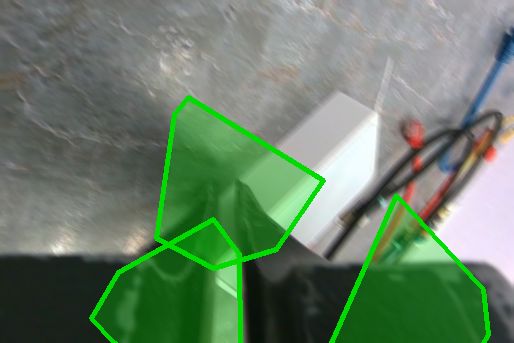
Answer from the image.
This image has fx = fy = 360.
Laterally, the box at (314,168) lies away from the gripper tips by 1.5 inches right.
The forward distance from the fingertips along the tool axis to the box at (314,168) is 0.5 inches.
